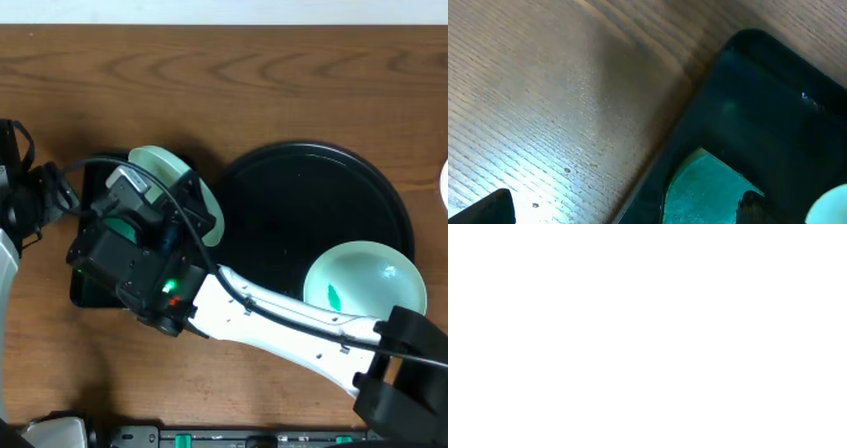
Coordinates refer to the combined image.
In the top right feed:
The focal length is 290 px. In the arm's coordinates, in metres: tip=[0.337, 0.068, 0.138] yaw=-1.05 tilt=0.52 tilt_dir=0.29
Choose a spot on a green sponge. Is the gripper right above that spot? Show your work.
Green sponge: pixel (700, 202)
Where the gripper would land: (601, 151)
Offset right in the image ~ 0.075 m
Offset up in the image ~ -0.036 m
Image right, in the arm's axes = (cos(yaw), sin(yaw)) = (cos(-1.05), sin(-1.05)) = (0.498, -0.867)
Image up, in the arm's axes = (-sin(yaw), cos(yaw)) = (0.867, 0.498)
Move = offset right * image right + offset up * image up = 0.075 * (0.498, -0.867) + (-0.036) * (0.867, 0.498) = (0.006, -0.083) m
Goal = tip + move = (0.337, 0.068) + (0.006, -0.083) = (0.343, -0.015) m
Length of the move = sqrt(0.006**2 + (-0.083)**2) = 0.083 m
Lined up (within 0.02 m)? 0.083 >= 0.02, so no
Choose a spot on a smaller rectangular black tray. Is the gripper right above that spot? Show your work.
Smaller rectangular black tray: pixel (802, 131)
Where the gripper would land: (601, 151)
Offset right in the image ~ 0.182 m
Offset up in the image ~ 0.018 m
Image right, in the arm's axes = (cos(yaw), sin(yaw)) = (cos(-1.05), sin(-1.05)) = (0.498, -0.867)
Image up, in the arm's axes = (-sin(yaw), cos(yaw)) = (0.867, 0.498)
Move = offset right * image right + offset up * image up = 0.182 * (0.498, -0.867) + 0.018 * (0.867, 0.498) = (0.106, -0.149) m
Goal = tip + move = (0.337, 0.068) + (0.106, -0.149) = (0.443, -0.081) m
Length of the move = sqrt(0.106**2 + (-0.149)**2) = 0.183 m
Lined up (within 0.02 m)? 0.183 >= 0.02, so no
